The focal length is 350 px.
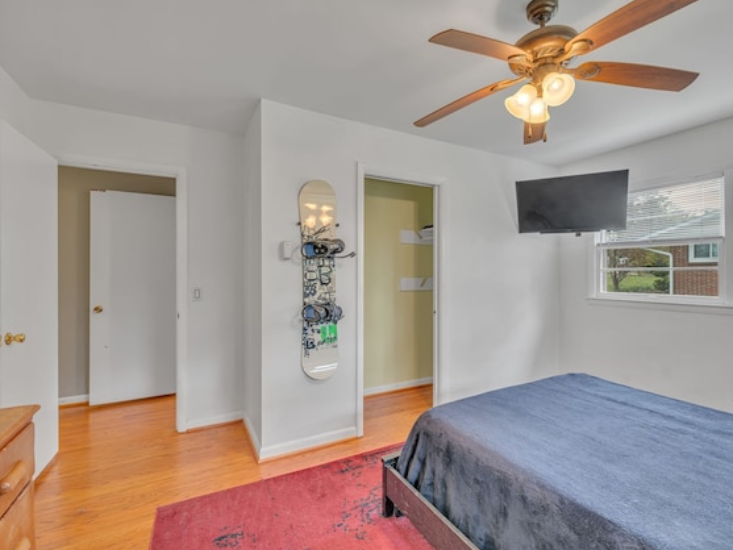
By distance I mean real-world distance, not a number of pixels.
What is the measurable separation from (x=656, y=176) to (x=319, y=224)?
2965mm

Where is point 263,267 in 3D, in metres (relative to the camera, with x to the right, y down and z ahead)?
(-0.69, -0.05, 2.45)

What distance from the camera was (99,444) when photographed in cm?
273

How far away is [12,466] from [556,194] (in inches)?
143

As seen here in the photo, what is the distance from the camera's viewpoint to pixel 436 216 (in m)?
3.15

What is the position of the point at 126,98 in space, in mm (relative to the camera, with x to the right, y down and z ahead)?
(-1583, -1178, 2471)

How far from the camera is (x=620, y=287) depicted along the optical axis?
3308mm

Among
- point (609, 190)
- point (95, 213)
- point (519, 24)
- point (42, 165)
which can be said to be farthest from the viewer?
point (95, 213)

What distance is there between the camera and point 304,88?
7.47ft

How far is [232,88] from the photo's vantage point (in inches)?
91.2

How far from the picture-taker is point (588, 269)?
3.50 metres

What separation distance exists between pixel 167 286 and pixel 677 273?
15.6ft

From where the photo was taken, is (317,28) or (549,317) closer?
(317,28)

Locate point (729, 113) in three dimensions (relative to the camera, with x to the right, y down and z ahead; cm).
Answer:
(267, -118, 244)

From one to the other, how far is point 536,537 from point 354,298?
1866 mm

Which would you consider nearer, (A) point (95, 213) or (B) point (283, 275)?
(B) point (283, 275)

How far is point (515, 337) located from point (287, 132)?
281 cm

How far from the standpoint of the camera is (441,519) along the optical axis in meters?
1.42

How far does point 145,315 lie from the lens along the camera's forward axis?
3635mm

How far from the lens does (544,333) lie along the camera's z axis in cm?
370

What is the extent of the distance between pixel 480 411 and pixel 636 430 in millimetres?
664

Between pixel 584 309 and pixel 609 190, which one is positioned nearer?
pixel 609 190

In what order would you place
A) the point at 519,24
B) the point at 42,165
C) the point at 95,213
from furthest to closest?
the point at 95,213 → the point at 42,165 → the point at 519,24
